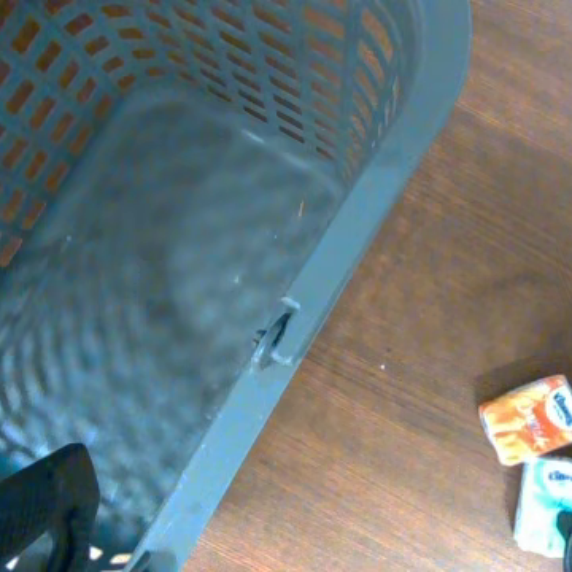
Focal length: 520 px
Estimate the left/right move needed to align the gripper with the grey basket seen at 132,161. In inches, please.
8 in to the left
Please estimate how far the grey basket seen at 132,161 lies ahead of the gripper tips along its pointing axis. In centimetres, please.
38 cm
